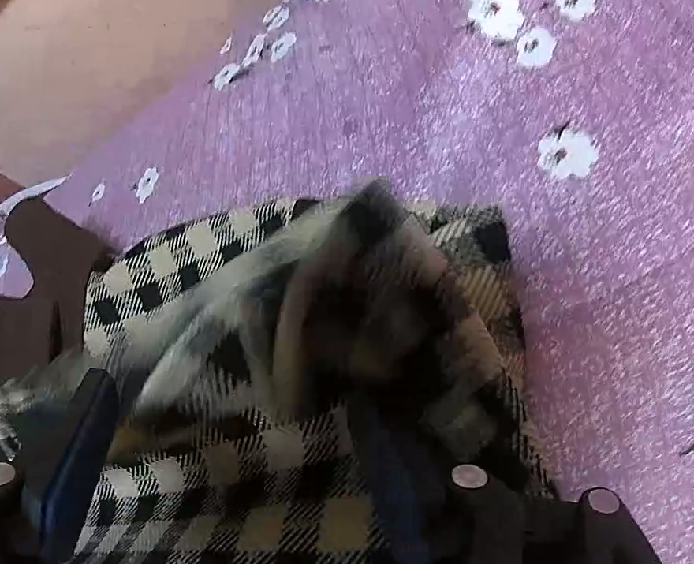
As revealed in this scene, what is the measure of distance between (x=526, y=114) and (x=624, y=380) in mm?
95

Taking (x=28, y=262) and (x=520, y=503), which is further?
(x=28, y=262)

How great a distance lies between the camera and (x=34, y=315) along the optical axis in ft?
0.870

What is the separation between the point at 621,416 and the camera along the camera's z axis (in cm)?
11.5

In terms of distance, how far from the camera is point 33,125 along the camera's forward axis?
37.1 cm

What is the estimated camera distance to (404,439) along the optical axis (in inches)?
3.56

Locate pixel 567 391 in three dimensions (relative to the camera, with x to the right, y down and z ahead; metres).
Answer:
(0.064, 0.031, 0.126)

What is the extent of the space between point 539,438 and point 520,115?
10.7 cm

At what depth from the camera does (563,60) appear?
0.509 ft

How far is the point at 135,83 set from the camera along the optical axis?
0.352 metres

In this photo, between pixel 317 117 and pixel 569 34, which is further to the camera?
pixel 317 117

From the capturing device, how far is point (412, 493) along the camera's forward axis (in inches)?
3.04

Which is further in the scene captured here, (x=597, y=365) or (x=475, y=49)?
(x=475, y=49)

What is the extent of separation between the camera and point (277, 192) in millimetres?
218

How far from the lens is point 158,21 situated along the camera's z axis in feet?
1.028

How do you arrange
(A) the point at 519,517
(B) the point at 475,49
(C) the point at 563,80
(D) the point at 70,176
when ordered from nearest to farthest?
1. (A) the point at 519,517
2. (C) the point at 563,80
3. (B) the point at 475,49
4. (D) the point at 70,176

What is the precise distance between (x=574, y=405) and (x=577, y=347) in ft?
0.053

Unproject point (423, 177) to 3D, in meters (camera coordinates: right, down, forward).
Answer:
(0.030, -0.038, 0.178)

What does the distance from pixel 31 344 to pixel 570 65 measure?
0.330 m

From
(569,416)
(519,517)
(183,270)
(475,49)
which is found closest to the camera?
(519,517)

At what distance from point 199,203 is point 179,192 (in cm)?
2.6

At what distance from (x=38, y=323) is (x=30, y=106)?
0.230 m

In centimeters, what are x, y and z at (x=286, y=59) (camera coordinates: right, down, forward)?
(-3.0, -12.5, 25.2)
